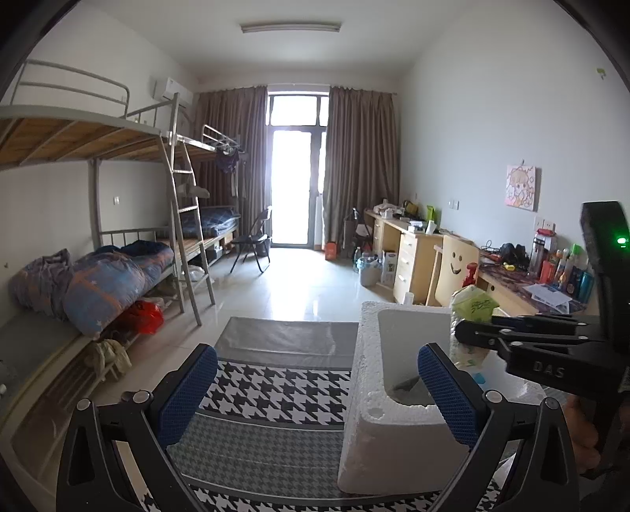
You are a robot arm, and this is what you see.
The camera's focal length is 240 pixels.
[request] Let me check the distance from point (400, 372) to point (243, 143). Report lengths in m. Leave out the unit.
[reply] 3.82
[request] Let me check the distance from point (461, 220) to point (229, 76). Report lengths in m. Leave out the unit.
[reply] 3.99
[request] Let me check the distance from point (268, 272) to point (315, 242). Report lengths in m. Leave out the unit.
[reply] 1.31
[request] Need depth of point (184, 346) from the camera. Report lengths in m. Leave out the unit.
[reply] 1.45
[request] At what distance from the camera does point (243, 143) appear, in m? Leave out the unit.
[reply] 3.21
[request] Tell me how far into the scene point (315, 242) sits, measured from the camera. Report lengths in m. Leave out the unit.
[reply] 3.95
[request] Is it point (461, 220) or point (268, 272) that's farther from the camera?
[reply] point (268, 272)
